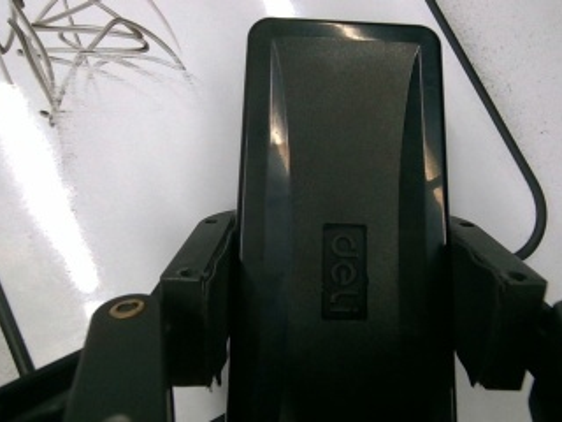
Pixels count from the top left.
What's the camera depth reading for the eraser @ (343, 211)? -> 7.6 centimetres
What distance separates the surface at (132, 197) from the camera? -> 11.1 centimetres
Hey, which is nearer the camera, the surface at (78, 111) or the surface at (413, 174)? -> the surface at (413, 174)
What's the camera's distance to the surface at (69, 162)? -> 11.1 centimetres
